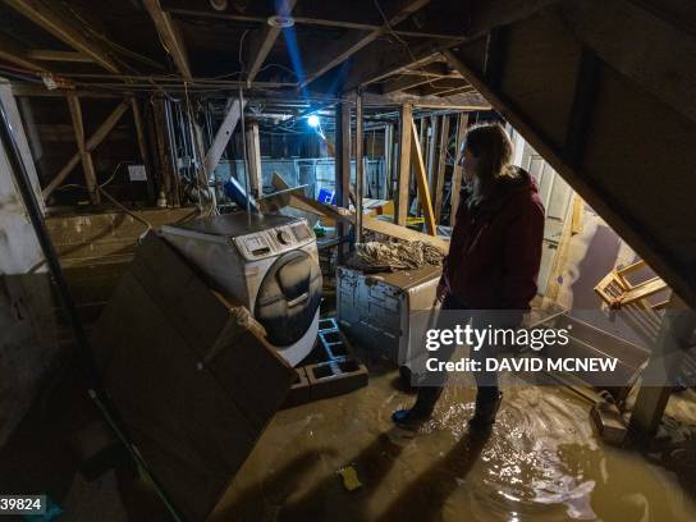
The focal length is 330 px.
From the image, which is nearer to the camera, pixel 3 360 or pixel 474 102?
pixel 3 360

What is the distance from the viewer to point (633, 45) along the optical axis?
87 cm

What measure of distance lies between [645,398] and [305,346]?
2051 mm

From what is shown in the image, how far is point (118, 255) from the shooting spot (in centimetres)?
292

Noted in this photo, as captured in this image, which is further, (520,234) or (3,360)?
(3,360)

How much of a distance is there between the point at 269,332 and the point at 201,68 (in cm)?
207

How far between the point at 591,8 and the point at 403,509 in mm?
2087

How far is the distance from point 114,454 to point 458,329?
2103 mm

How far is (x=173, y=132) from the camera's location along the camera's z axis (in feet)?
10.0

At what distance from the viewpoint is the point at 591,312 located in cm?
313

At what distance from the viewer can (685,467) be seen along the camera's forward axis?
1.78 meters

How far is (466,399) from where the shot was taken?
7.49 feet

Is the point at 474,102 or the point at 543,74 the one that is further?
the point at 474,102

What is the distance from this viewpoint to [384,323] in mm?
2539

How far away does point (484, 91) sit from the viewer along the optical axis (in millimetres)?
1485

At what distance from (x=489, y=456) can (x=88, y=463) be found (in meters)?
2.20

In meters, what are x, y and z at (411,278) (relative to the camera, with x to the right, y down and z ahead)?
(0.48, 0.13, 2.48)

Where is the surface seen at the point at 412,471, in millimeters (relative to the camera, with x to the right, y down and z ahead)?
(344, 1129, 1754)

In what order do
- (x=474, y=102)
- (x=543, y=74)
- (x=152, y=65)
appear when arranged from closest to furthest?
(x=543, y=74), (x=152, y=65), (x=474, y=102)

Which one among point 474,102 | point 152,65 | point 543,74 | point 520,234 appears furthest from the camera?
point 474,102

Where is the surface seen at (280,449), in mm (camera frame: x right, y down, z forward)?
(-392, 1094, 1877)

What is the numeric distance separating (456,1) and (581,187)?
1.04 m

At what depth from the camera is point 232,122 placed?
317 centimetres
